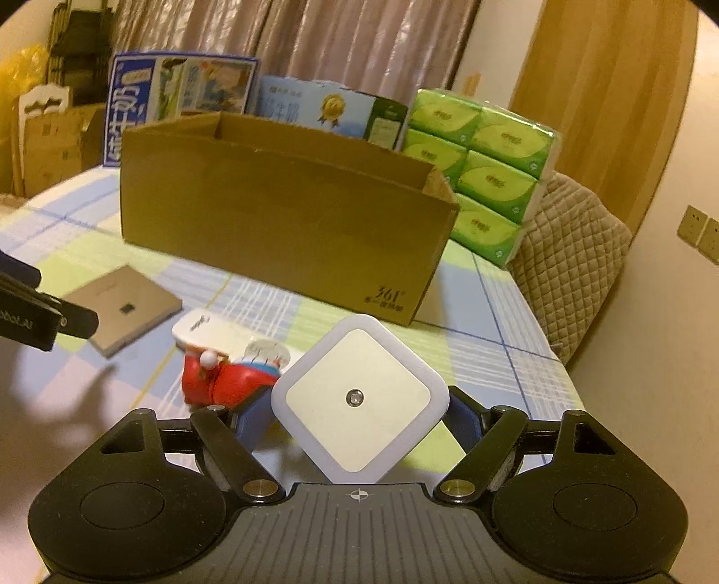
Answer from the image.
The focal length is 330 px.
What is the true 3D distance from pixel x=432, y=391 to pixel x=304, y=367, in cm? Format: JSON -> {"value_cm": 5.1}
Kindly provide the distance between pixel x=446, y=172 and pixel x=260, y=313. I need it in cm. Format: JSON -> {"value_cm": 42.0}
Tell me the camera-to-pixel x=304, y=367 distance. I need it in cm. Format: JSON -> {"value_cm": 13.2}
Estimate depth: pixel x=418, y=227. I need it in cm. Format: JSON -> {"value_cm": 26.5}
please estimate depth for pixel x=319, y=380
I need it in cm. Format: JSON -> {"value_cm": 12.8}
